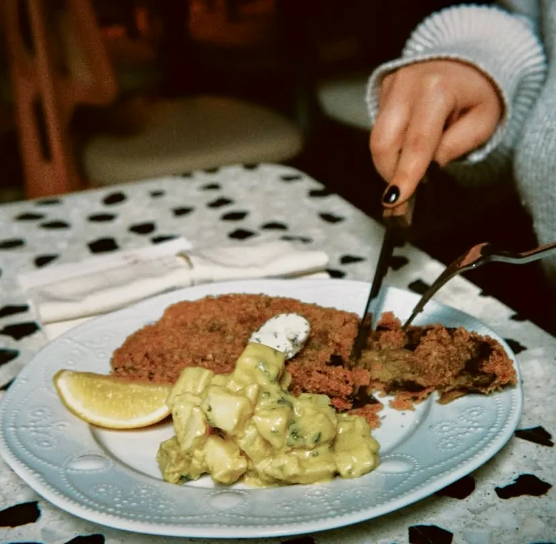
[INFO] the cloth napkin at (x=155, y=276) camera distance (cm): 71
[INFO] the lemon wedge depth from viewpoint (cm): 56
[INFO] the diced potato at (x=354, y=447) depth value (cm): 50
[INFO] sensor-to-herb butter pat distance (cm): 58
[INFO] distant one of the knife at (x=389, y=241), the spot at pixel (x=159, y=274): spot at pixel (x=159, y=274)
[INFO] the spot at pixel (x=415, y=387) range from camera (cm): 57
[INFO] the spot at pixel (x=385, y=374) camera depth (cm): 58
